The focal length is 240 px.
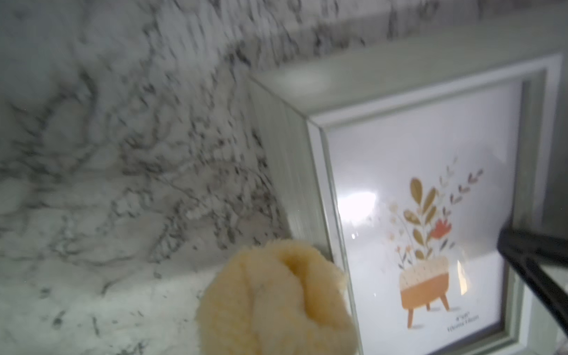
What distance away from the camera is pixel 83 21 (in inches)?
3.23

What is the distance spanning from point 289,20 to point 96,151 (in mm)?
90

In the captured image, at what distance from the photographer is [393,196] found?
109 mm

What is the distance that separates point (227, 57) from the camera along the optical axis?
0.298ft

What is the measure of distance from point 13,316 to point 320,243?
0.142 m

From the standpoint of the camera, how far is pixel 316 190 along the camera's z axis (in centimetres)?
10.0

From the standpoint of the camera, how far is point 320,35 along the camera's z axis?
0.093m

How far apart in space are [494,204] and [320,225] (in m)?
0.094

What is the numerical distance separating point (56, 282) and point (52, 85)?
0.080 m

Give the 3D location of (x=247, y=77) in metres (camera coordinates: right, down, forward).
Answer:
(-0.014, -0.038, 0.094)

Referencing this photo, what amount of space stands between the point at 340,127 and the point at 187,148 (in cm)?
6.4

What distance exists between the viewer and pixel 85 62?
0.281ft

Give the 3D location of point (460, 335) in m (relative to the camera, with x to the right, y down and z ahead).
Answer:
(0.110, 0.092, 0.146)

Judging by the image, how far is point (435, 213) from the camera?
0.115m

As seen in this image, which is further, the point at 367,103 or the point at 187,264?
the point at 187,264

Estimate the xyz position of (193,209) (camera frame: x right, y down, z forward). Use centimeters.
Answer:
(-4.1, 1.4, 10.8)

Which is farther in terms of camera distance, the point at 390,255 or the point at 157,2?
the point at 390,255

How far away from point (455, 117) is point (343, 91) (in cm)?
5.3

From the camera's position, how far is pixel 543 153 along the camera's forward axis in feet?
0.358

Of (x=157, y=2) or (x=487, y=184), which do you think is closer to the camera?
(x=157, y=2)

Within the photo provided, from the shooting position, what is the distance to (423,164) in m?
0.106
